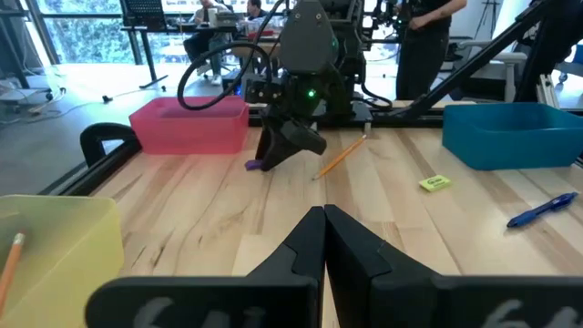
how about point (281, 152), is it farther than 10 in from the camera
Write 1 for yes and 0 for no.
1
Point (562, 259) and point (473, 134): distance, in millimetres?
204
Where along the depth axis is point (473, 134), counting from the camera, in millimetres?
439
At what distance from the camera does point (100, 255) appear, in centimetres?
25.5
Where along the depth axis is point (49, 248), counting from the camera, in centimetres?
30.2
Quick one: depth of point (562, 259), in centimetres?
29.1
